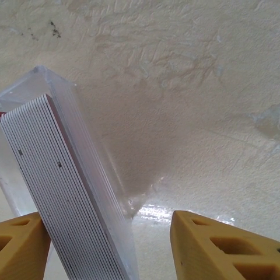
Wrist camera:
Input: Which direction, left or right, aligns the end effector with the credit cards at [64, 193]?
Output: Confirmed: left.
